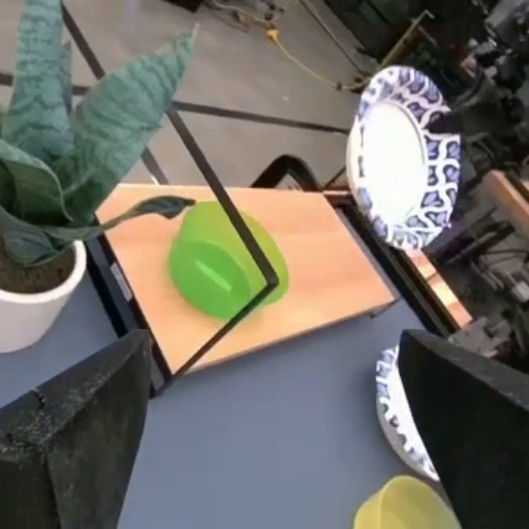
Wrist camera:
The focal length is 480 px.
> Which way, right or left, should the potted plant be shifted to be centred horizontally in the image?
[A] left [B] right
[B] right
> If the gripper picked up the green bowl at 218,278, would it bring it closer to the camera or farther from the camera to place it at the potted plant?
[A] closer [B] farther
[A] closer
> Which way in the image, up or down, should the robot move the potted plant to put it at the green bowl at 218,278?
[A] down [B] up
[A] down
